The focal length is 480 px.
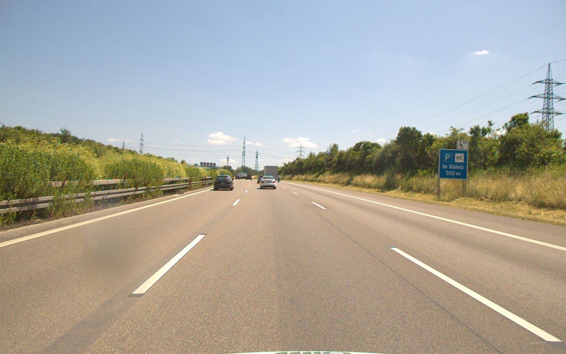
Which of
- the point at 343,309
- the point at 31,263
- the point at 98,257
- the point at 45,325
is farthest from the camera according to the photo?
the point at 98,257

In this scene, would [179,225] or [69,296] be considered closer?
[69,296]

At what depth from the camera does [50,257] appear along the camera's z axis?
28.8ft

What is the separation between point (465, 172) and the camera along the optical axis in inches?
1313

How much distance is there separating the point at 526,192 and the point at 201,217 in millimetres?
18668

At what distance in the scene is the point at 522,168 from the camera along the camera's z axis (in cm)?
3045

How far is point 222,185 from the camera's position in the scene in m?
44.1

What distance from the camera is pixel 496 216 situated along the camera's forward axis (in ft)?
66.5

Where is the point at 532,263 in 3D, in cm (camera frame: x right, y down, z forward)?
(466, 153, 888)

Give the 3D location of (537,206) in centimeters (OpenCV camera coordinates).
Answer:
(1264, 140, 2364)

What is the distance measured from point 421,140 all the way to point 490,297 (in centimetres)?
4624

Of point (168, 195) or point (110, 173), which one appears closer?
point (110, 173)

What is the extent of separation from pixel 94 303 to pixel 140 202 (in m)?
17.7

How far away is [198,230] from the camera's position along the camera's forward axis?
1315 centimetres

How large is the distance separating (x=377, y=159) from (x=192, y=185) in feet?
107

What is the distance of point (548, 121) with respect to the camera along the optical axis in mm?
30733

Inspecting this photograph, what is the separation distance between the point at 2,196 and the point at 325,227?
8622mm

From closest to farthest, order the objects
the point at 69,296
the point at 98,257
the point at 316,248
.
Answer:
the point at 69,296 < the point at 98,257 < the point at 316,248

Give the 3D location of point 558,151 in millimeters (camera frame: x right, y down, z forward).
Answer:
(16511, -1439, 28525)

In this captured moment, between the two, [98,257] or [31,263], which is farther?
[98,257]

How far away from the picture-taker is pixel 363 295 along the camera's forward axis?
20.4 feet

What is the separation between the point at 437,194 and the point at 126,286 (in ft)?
99.2

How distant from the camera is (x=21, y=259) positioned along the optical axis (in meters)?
8.65
